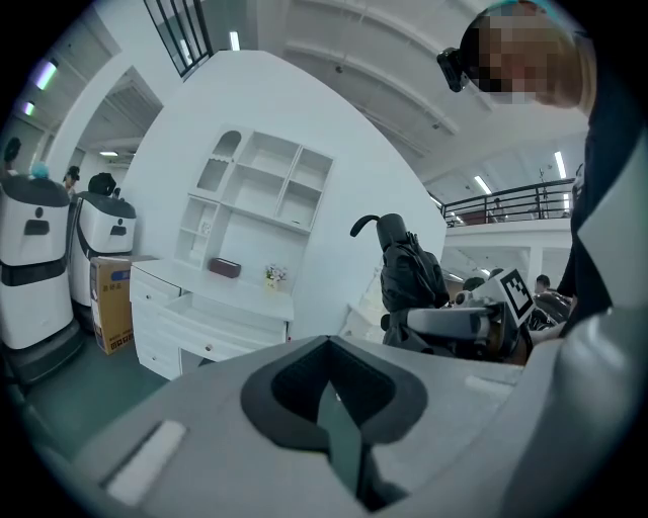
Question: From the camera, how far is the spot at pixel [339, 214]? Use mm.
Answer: 1339mm.

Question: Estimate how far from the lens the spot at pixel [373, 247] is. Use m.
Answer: 1.442m.

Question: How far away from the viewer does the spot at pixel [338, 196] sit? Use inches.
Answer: 52.3in.

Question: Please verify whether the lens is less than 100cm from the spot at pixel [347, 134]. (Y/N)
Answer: N.

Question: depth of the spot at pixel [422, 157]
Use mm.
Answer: 4468mm.

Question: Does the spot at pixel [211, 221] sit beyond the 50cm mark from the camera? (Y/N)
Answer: Y.

